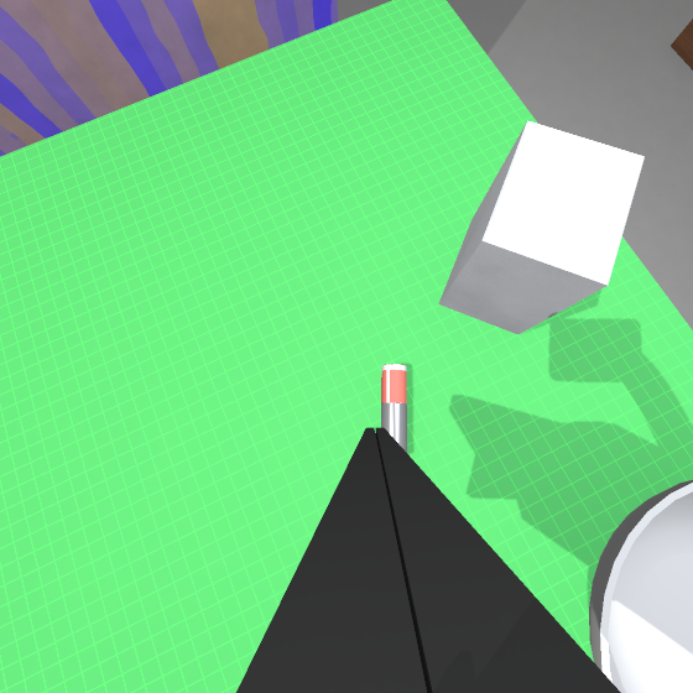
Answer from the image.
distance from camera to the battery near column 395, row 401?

18.4 centimeters

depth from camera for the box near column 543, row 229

13.6 centimeters

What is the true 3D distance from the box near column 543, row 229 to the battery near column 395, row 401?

10.5 centimeters

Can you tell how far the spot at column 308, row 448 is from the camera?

19.4 centimeters

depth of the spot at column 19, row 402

20.5 centimeters

